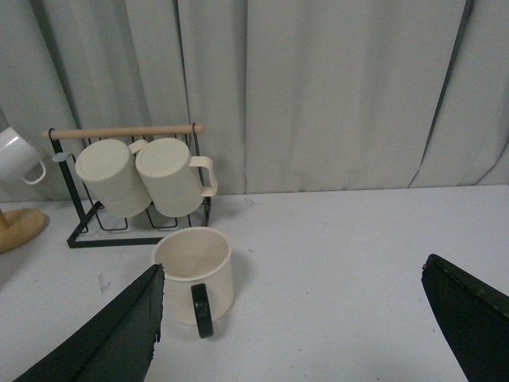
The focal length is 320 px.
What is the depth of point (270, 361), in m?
0.345
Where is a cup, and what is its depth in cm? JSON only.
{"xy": [193, 255], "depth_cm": 43.5}
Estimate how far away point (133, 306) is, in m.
0.078
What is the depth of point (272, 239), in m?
0.527
